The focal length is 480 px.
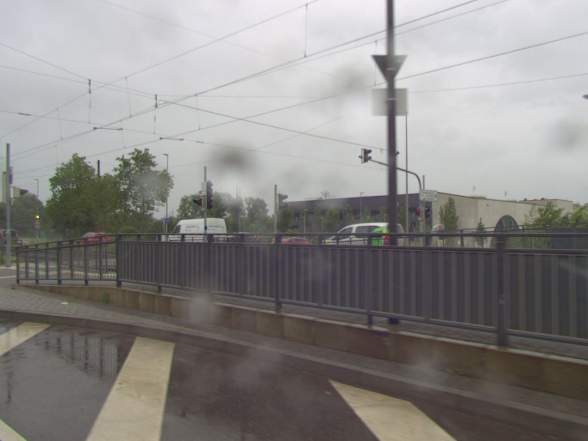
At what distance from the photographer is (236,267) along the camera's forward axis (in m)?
6.76

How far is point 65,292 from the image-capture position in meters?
10.4

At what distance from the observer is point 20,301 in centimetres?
979

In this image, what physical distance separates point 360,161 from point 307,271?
2241 cm

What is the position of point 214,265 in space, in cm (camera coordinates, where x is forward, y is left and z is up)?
(697, 114, -62)

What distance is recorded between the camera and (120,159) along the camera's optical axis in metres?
59.5

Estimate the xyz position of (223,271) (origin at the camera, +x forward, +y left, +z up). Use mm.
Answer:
(6881, 993, -695)

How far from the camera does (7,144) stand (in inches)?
736

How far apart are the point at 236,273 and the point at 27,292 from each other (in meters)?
7.09

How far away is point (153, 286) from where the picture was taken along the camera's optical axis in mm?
8351

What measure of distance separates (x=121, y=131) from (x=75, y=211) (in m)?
59.1

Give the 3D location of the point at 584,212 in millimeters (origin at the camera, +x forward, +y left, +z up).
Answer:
(33842, -20952, 532)

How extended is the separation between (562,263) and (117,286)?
10483mm

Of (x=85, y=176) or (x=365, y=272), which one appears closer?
(x=365, y=272)

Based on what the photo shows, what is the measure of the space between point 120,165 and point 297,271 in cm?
5810

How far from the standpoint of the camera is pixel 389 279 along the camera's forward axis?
4867mm

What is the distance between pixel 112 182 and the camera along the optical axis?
2753 inches

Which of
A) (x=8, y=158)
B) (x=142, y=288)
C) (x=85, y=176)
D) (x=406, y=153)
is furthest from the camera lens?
(x=85, y=176)

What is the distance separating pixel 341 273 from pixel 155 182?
57.2 metres

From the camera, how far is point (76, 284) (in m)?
10.9

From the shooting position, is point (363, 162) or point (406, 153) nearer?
point (363, 162)

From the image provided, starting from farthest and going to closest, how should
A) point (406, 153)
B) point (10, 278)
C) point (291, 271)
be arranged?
point (406, 153)
point (10, 278)
point (291, 271)

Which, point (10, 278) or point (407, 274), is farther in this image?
point (10, 278)
